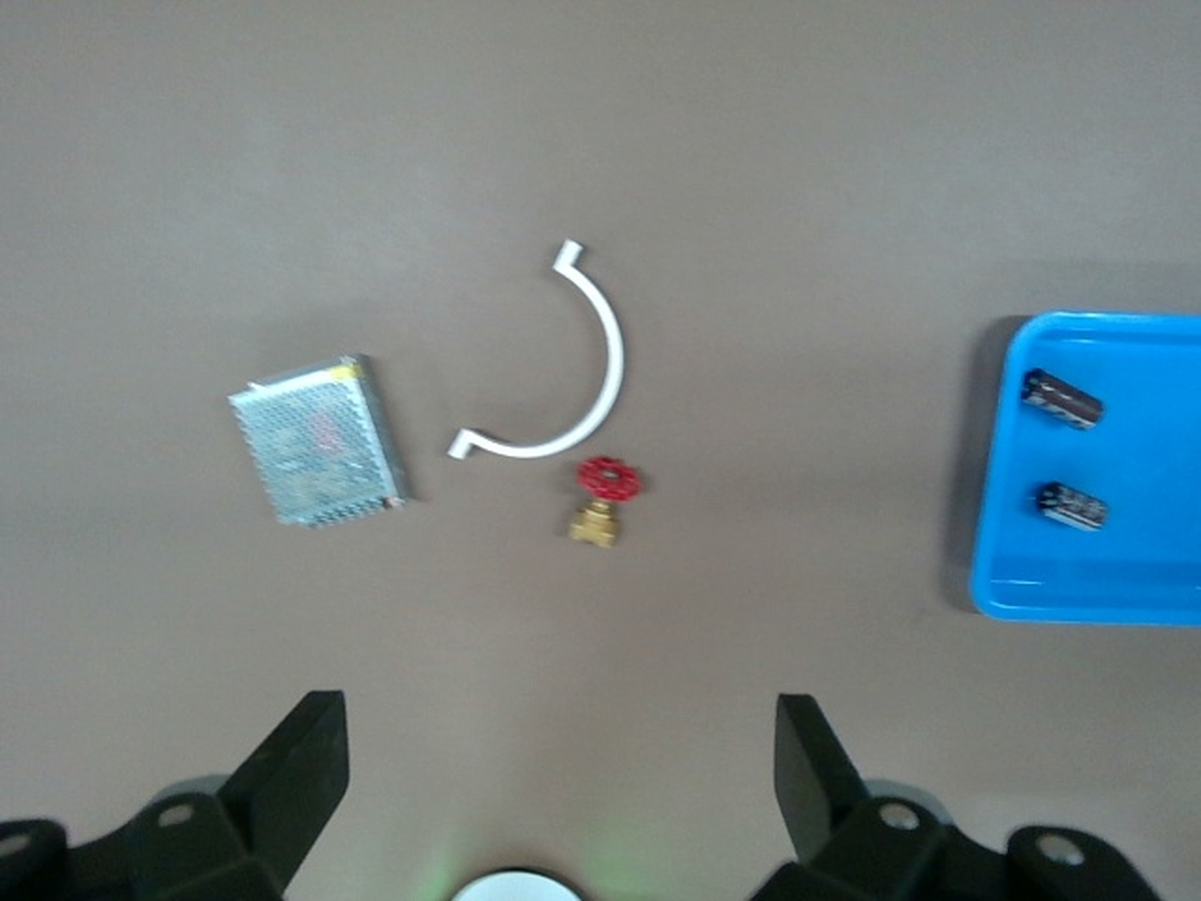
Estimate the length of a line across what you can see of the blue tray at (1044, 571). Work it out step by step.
True span: about 26.8 cm
Edges: (1085, 312), (1085, 622)
Span in the image = 622 - 312 = 310 px
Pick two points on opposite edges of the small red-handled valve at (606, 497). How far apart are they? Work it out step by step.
True span: about 7.3 cm
Edges: (599, 544), (612, 459)
Span in the image = sqrt((612 - 599)^2 + (544 - 459)^2) = 86 px
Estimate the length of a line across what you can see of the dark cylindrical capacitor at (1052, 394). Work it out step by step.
True span: about 6.7 cm
Edges: (1025, 381), (1099, 418)
Span in the image = sqrt((1099 - 1025)^2 + (418 - 381)^2) = 83 px
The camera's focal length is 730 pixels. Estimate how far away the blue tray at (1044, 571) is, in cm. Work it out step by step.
Depth = focal length * true span / span in the image = 730 * 26.8 / 310 = 63.1 cm
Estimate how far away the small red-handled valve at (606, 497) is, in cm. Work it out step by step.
Depth = focal length * true span / span in the image = 730 * 7.3 / 86 = 62.0 cm
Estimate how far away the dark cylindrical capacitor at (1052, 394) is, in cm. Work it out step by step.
Depth = focal length * true span / span in the image = 730 * 6.7 / 83 = 58.9 cm
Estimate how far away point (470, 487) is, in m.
0.627
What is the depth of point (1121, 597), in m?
0.640
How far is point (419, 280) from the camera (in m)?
0.586
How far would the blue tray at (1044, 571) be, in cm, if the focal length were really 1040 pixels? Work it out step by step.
Depth = focal length * true span / span in the image = 1040 * 26.8 / 310 = 89.9 cm
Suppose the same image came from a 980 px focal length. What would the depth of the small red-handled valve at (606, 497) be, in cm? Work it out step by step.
Depth = focal length * true span / span in the image = 980 * 7.3 / 86 = 83.2 cm
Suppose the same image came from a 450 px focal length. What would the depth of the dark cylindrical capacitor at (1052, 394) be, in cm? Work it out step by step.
Depth = focal length * true span / span in the image = 450 * 6.7 / 83 = 36.3 cm
